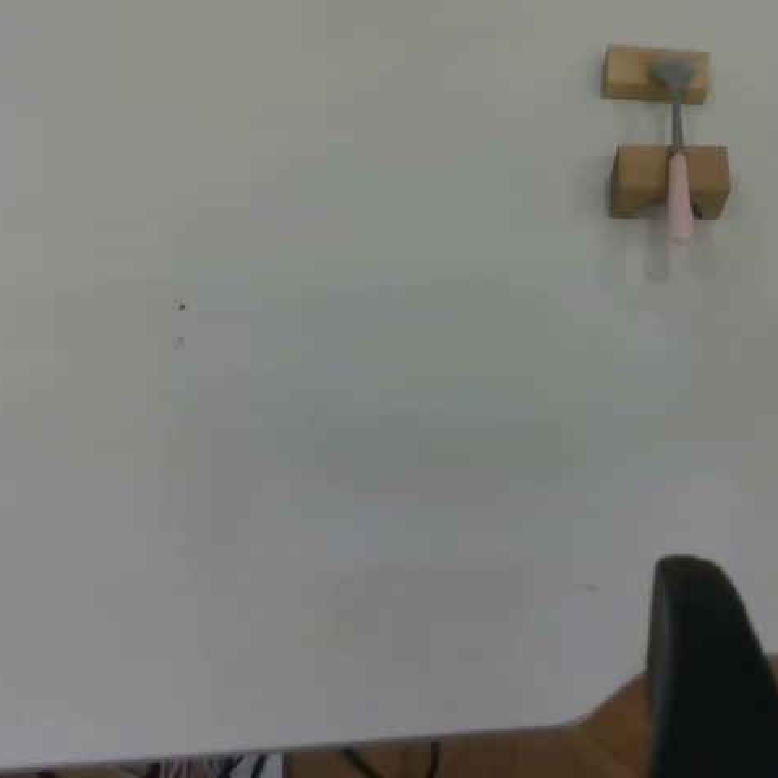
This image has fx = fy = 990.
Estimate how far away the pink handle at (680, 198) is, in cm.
50.7
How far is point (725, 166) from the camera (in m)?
0.519
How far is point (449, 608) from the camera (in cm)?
45.8
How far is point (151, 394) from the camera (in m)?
0.506
